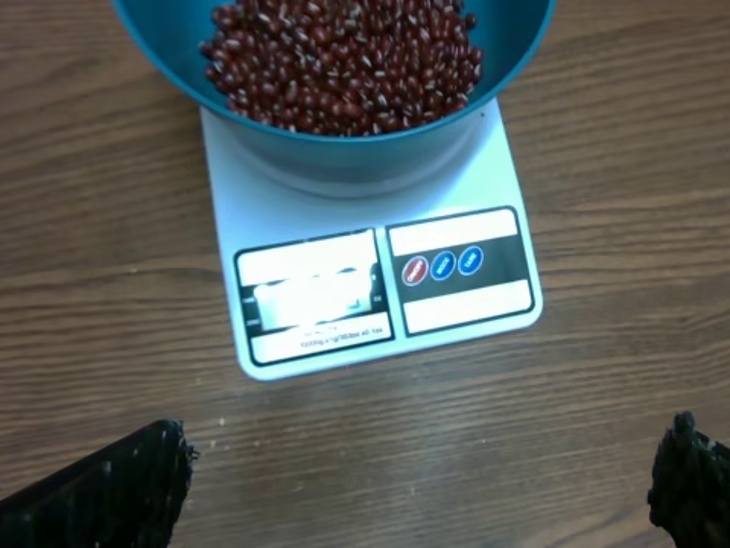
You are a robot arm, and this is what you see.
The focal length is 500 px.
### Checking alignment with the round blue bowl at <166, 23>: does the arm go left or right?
left

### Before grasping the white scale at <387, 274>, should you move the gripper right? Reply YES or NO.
NO

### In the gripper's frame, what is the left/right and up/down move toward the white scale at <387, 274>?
left by 2.1 cm, down by 3.5 cm

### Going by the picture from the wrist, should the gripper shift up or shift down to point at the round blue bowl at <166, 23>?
up

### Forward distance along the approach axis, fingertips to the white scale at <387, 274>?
14.8 cm

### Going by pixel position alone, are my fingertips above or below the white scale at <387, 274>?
below

